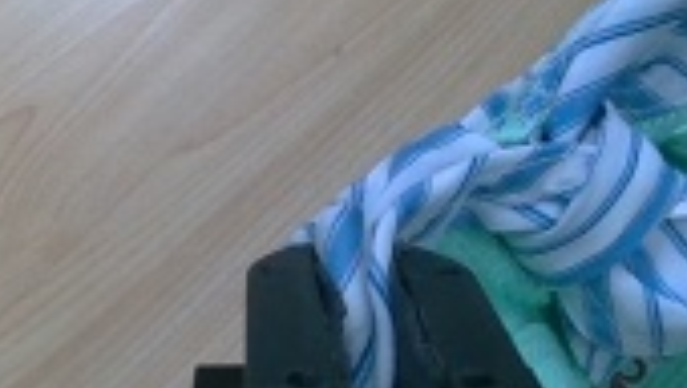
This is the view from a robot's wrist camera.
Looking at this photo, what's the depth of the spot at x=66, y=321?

It's about 0.225 metres away.

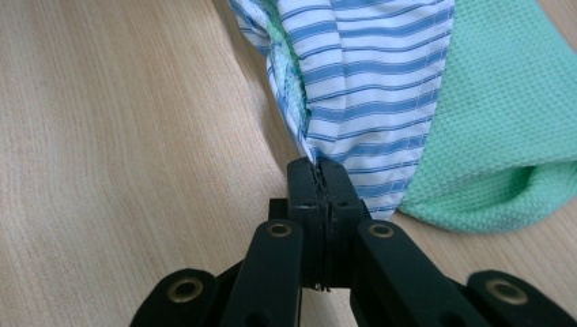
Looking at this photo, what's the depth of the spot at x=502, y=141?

It's about 0.125 metres away.

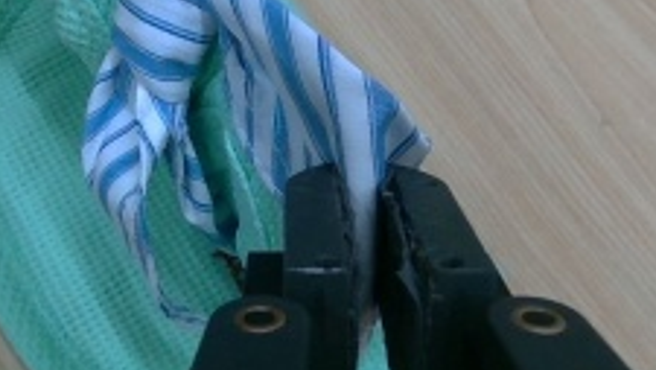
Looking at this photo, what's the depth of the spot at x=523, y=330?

It's about 0.067 metres away.

